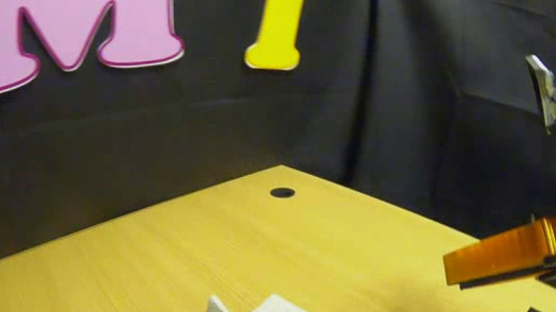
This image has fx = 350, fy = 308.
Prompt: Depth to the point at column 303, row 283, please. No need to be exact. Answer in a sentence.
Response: It's about 43 cm away.

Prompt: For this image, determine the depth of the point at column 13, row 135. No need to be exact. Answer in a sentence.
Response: The depth is 40 cm.

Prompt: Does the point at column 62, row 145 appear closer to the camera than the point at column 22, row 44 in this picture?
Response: No

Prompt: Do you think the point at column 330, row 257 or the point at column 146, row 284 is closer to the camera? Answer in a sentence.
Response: Pretty sure it's the point at column 146, row 284.

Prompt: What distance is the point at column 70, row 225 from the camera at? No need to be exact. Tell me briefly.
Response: Estimated at 52 cm.

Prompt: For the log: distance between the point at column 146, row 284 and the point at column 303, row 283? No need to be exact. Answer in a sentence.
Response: I get 22 cm.

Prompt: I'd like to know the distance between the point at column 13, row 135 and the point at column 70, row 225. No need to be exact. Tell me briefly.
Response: Around 22 cm, point to point.

